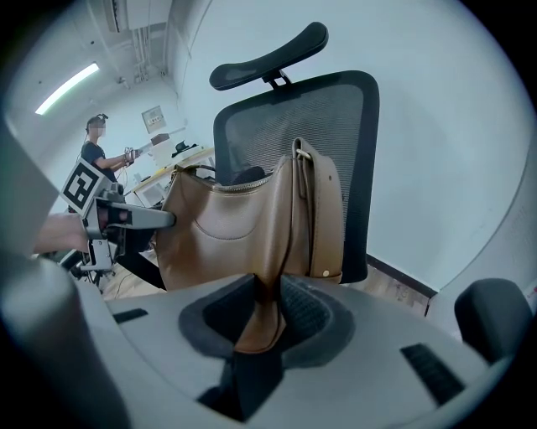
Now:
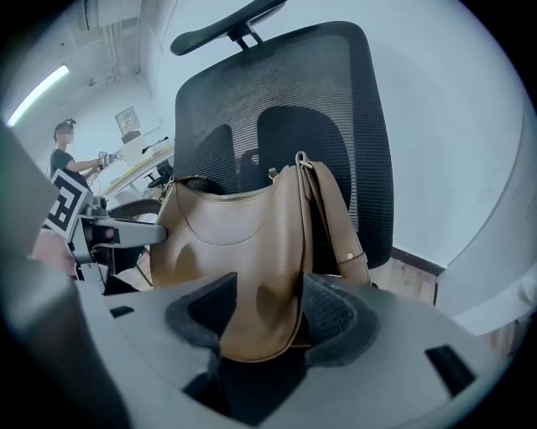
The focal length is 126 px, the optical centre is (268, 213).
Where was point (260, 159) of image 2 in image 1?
hidden
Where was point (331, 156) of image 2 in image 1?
hidden
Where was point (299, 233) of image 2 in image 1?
moved
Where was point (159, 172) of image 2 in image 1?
hidden
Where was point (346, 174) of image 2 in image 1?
hidden
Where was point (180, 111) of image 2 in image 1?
[219, 138]
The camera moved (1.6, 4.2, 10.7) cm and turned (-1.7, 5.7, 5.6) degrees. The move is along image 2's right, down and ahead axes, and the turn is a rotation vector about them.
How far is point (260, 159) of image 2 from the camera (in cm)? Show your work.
In image 1: hidden, so can't triangulate
Depth by eye ≈ 19.4 cm
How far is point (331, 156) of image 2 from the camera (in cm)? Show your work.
In image 1: hidden, so can't triangulate
Depth by eye ≈ 15.1 cm
